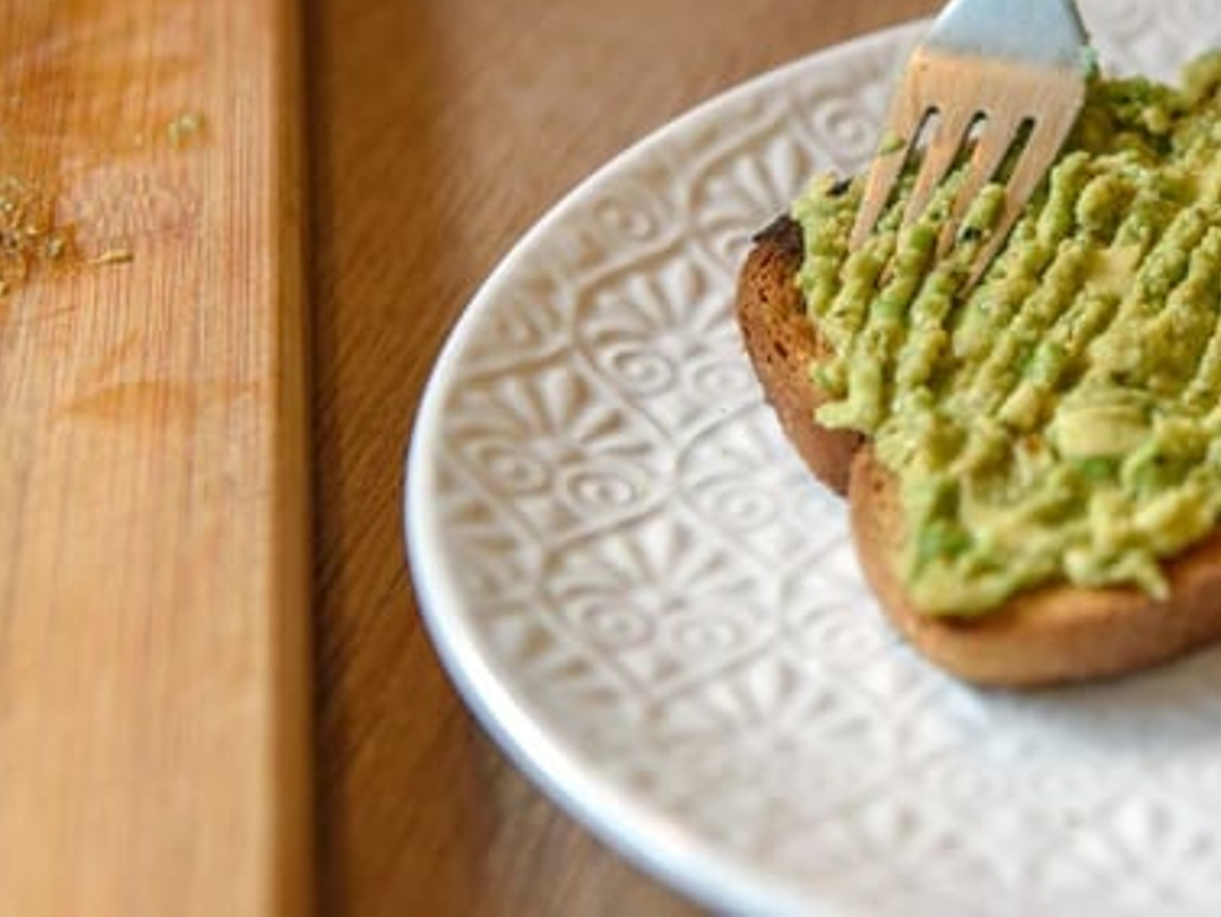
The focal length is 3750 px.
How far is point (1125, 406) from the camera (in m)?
0.410
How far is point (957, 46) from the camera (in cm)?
46.3
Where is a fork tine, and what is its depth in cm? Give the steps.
Position in the image: (1028, 176)
Edges: (969, 283), (1070, 98)
Apparent size = √((1070 − 969)² + (283 − 98)²) = 211 px
Actual size ≈ 2.5 cm
Distance from the camera = focal length × actual size ÷ apparent size = 3750 × 2.5 ÷ 211 = 44.4 cm
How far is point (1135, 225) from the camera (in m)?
0.437
